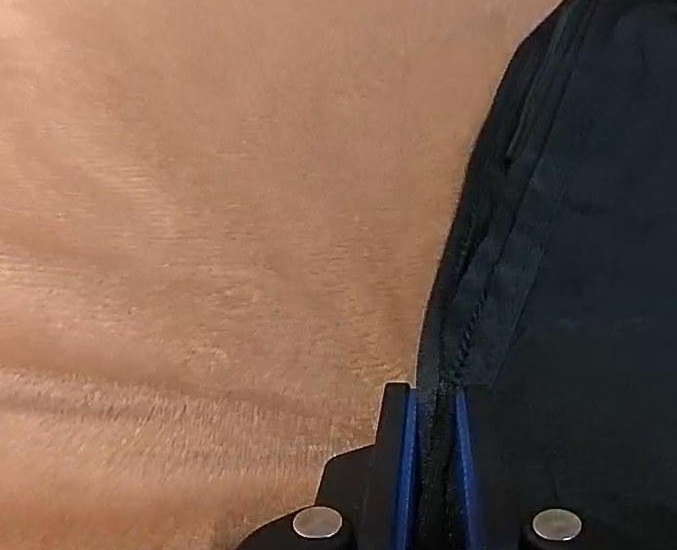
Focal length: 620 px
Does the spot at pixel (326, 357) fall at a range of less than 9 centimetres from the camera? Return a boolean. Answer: False
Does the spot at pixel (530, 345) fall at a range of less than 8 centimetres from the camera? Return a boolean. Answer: False
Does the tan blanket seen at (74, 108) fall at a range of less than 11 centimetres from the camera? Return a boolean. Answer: False
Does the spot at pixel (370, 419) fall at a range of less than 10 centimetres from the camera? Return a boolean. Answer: False
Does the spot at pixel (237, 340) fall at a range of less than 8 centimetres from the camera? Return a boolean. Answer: False
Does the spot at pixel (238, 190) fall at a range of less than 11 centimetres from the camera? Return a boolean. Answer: False
